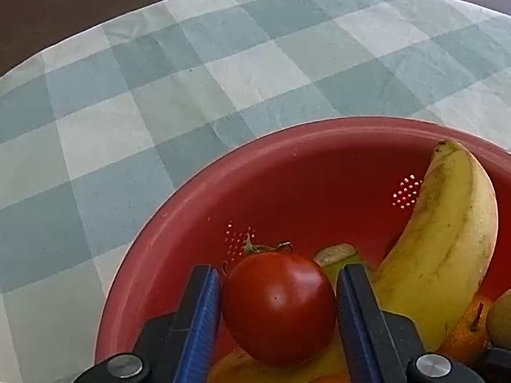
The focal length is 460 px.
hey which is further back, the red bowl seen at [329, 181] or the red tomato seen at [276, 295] red bowl
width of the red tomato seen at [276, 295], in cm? 2.8
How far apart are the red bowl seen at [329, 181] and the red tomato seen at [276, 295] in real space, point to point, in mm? 93
